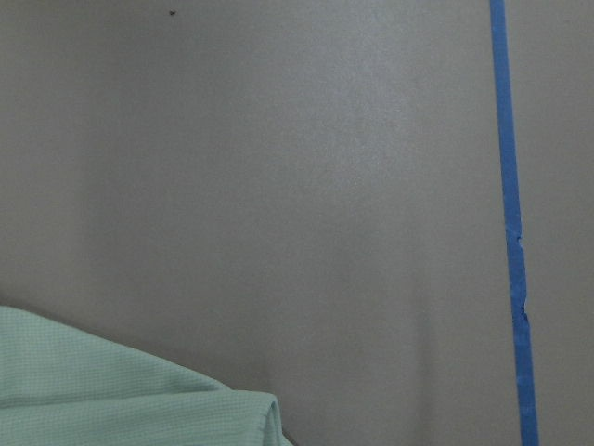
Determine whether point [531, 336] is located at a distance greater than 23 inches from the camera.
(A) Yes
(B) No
B
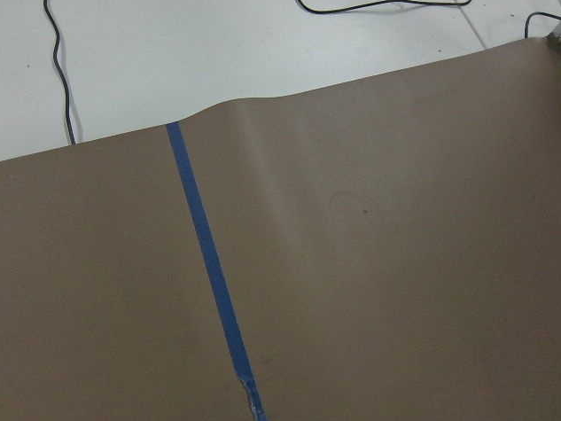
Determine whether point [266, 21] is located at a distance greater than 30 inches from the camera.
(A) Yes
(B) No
B
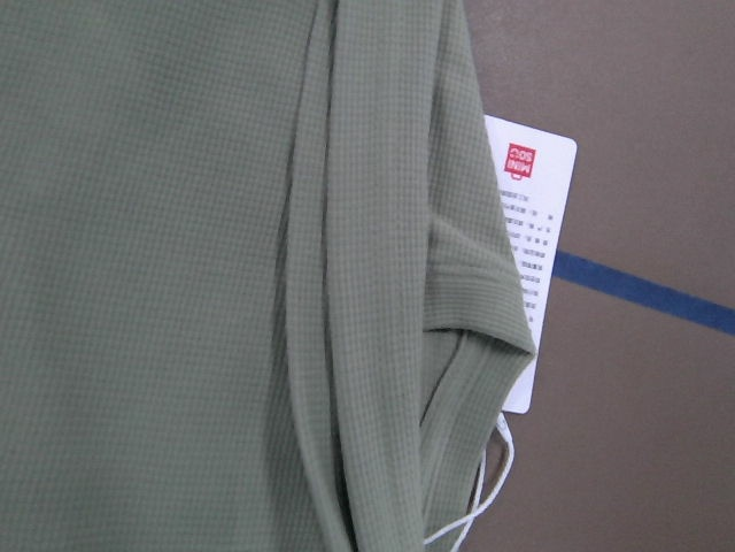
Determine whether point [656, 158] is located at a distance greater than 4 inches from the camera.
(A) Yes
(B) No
A
